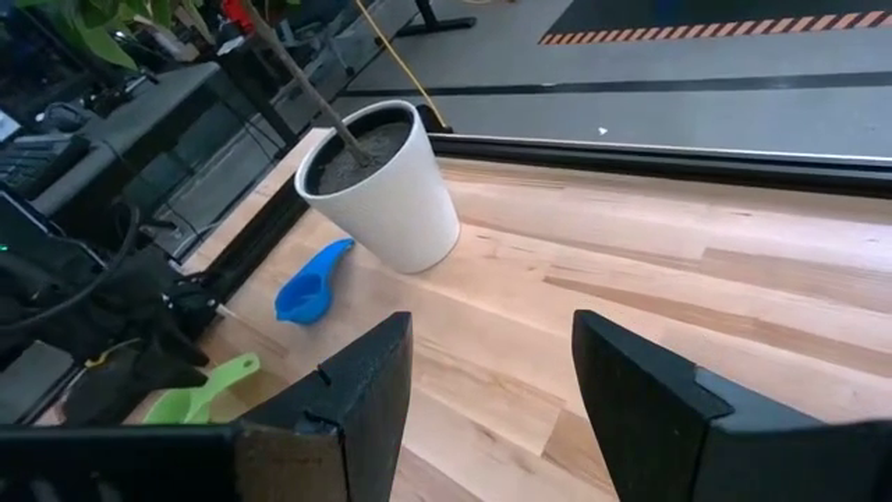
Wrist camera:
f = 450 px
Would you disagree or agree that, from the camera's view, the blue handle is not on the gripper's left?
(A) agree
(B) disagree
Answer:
B
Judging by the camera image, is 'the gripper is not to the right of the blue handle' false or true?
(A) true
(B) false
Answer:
B
